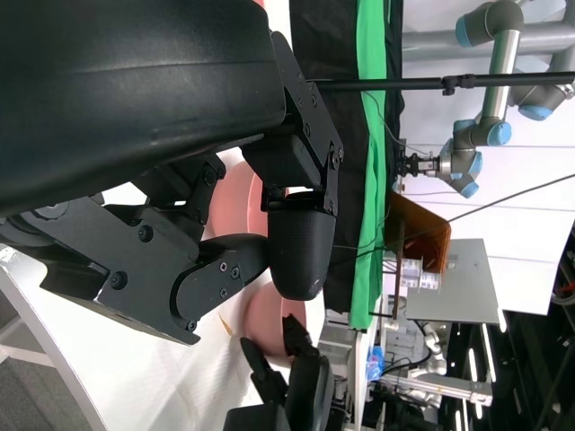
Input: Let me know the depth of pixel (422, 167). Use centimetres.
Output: Depth: 135.3 centimetres.
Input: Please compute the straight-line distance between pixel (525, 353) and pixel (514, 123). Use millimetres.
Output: Estimated: 3697 millimetres.
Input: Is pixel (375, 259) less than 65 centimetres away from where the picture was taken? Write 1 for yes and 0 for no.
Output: 0
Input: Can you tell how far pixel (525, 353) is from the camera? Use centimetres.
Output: Roughly 433.7 centimetres from the viewpoint.
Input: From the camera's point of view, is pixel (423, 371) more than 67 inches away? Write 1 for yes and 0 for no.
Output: 1
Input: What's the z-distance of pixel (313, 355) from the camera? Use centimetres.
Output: About 37.6 centimetres.
